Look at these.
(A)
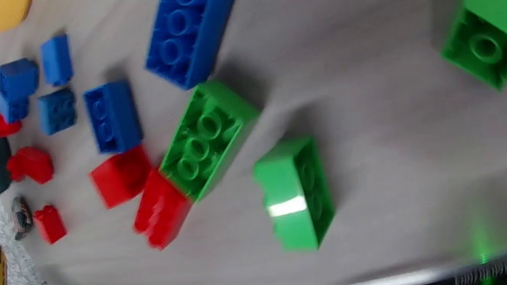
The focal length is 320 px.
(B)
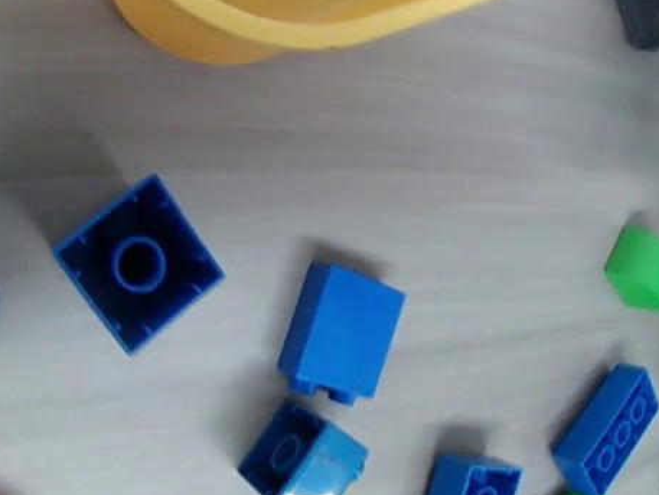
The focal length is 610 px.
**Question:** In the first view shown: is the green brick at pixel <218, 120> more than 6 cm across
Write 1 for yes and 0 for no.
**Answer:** 0

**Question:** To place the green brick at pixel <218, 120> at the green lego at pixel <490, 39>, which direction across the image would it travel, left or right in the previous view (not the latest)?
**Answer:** right

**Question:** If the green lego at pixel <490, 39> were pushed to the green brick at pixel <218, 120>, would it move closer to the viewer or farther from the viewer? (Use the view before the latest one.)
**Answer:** farther

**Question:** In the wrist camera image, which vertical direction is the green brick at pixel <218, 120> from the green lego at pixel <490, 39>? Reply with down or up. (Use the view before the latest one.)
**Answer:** down

